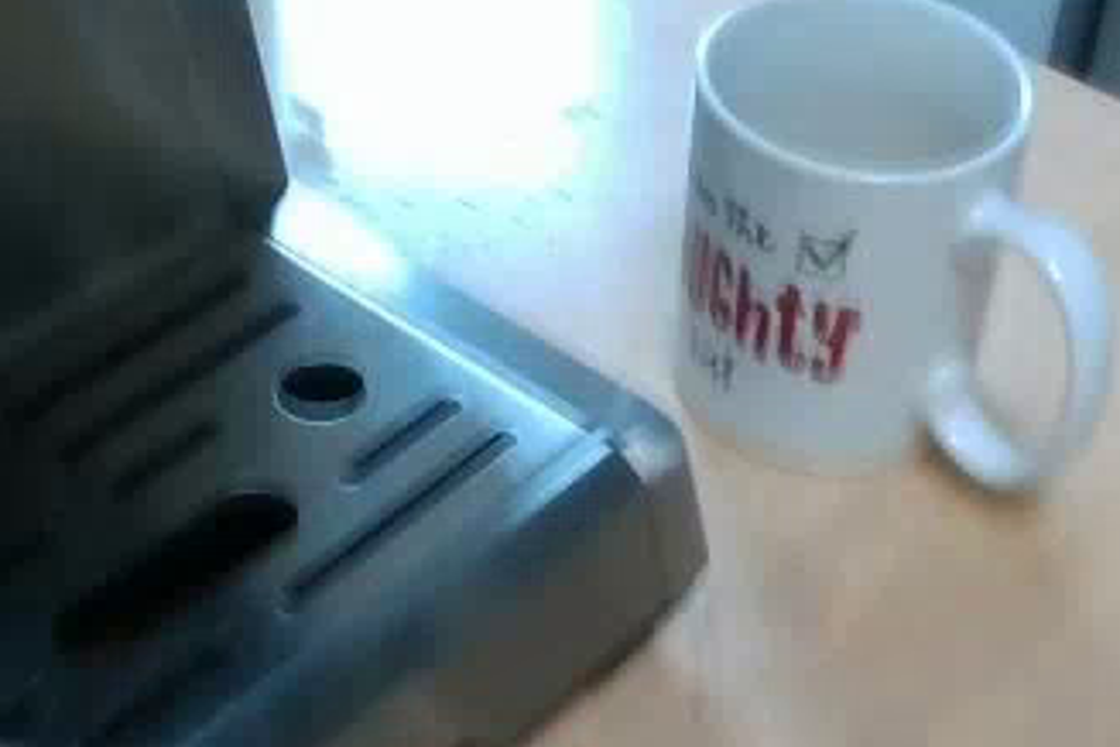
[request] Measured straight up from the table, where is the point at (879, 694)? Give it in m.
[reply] 0.000 m
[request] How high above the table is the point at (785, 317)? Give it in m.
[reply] 0.049 m
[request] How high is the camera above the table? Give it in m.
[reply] 0.361 m
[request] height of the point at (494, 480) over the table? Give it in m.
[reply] 0.058 m
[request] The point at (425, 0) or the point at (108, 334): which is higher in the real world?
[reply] the point at (108, 334)
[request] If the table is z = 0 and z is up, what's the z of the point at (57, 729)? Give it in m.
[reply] 0.058 m
